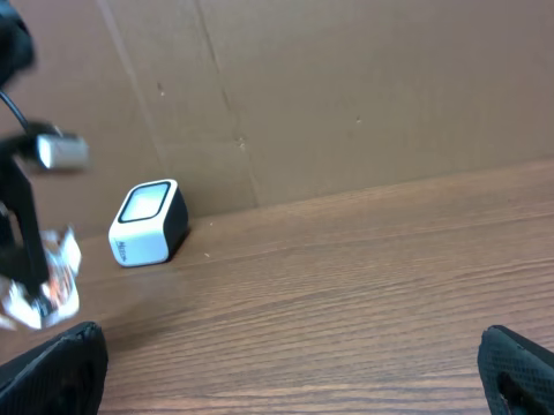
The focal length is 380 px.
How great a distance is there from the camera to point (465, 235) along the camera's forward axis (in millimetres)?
428

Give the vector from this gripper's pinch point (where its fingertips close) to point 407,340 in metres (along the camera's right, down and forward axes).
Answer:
(0.107, 0.081, 0.221)

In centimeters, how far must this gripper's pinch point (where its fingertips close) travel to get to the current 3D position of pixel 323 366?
24.6

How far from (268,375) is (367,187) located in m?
0.38

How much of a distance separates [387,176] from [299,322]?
32.3cm

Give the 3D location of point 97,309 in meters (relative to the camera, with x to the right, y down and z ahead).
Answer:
(-0.229, 0.131, 0.493)

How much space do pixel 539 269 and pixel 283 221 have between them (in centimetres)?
34.3

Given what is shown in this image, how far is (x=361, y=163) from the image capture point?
599 mm

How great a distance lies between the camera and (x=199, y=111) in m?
0.60

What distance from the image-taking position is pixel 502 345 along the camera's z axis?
8.2cm

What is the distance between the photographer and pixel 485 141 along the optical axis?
1.809ft

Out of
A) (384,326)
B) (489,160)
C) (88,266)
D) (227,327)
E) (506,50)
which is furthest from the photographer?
(88,266)

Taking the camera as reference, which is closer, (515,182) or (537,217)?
(537,217)

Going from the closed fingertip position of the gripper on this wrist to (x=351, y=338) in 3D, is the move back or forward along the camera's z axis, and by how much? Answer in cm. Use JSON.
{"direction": "forward", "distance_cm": 24.1}

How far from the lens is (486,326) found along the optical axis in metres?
0.30

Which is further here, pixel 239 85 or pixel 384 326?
pixel 239 85

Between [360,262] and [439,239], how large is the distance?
0.323 feet

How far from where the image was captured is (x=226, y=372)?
340mm

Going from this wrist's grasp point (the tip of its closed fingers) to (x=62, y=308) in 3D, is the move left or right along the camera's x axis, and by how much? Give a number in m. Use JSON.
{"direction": "left", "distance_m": 0.178}

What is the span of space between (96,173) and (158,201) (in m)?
0.18

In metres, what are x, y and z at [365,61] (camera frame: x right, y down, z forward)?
(0.128, -0.211, 0.531)

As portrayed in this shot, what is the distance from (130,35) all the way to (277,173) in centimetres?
30.2

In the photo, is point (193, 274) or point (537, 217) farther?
point (193, 274)

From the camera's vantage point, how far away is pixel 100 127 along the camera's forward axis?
25.37 inches

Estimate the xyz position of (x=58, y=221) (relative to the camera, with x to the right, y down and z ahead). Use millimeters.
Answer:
(-423, 28, 752)

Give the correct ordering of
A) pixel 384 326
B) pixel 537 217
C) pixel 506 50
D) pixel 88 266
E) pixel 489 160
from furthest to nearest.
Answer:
pixel 88 266
pixel 489 160
pixel 506 50
pixel 537 217
pixel 384 326

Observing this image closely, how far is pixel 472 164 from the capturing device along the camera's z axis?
0.57m
